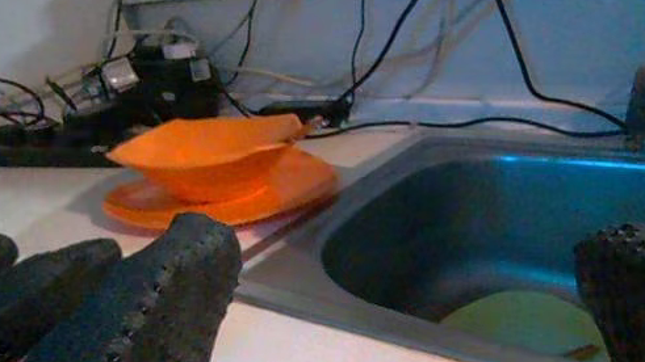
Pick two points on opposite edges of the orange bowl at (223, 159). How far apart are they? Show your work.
True span ≈ 14.5 cm
Endpoints: (121, 164), (280, 157)
Apparent span = √((280 - 121)² + (164 - 157)²) = 159 px
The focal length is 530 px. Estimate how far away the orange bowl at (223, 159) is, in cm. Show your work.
Distance = focal length · true span / apparent span = 530 · 14.5 / 159 = 48.3 cm
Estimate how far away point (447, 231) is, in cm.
62.9
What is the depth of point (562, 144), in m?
0.627
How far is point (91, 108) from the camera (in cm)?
70.3
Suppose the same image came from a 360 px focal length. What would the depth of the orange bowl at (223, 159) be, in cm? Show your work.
Distance = focal length · true span / apparent span = 360 · 14.5 / 159 = 32.8 cm
